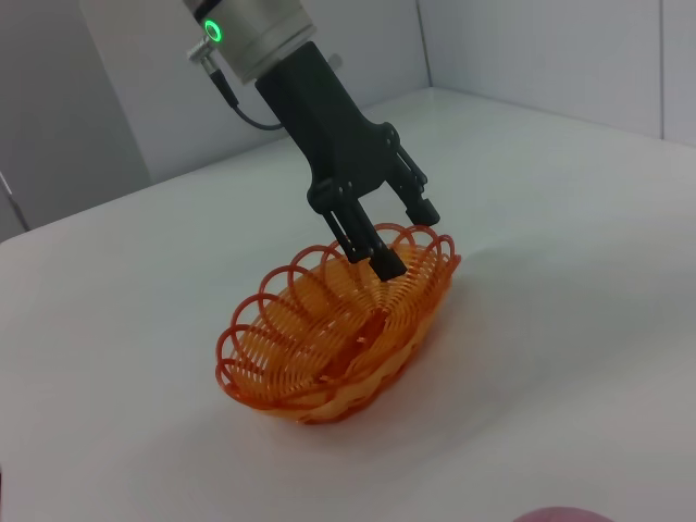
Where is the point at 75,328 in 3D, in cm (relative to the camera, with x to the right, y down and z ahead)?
(-22.0, 5.2, 52.2)

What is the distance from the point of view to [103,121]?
33.63 inches

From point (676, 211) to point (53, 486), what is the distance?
0.43 meters

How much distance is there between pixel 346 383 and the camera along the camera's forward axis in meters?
0.32

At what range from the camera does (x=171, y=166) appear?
84.3cm

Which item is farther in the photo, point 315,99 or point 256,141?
point 256,141

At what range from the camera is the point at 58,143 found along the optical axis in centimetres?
98.9

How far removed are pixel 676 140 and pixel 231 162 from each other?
1.649 feet

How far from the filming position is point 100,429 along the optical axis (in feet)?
1.31

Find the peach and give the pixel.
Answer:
[561, 513]

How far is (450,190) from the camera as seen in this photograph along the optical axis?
0.59 m

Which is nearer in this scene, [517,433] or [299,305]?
[517,433]

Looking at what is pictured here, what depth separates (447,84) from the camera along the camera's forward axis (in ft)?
2.88

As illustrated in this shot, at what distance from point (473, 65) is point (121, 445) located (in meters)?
0.61

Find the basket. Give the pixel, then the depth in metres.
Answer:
(326, 336), 0.399 metres

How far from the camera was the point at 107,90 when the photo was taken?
0.80m

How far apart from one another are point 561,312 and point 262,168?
471 millimetres

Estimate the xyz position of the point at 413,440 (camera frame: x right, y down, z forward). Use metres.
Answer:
(0.029, 0.089, 0.328)

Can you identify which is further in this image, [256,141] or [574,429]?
[256,141]
